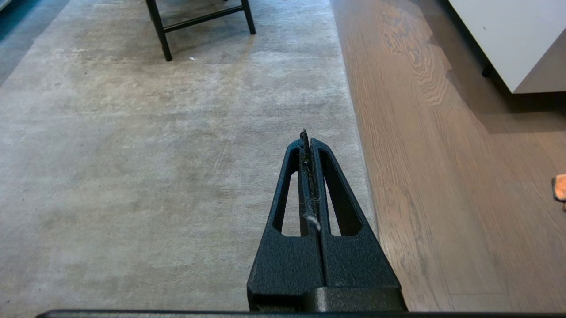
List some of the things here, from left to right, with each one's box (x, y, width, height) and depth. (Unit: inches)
1. gray rug: [0, 0, 375, 317], 36.0 in
2. black metal chair: [145, 0, 111, 61], 44.5 in
3. white cabinet: [450, 0, 116, 93], 32.8 in

